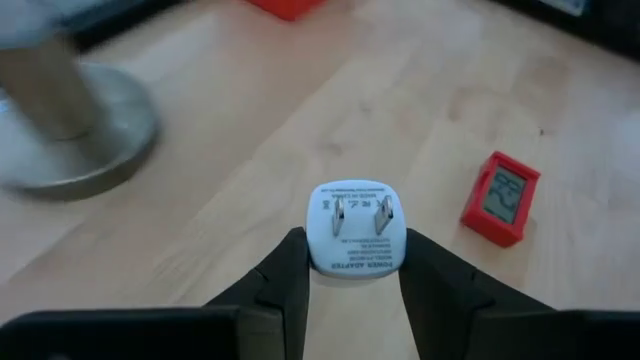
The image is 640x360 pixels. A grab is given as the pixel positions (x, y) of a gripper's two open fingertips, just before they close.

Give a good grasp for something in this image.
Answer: [[458, 179], [535, 222]]

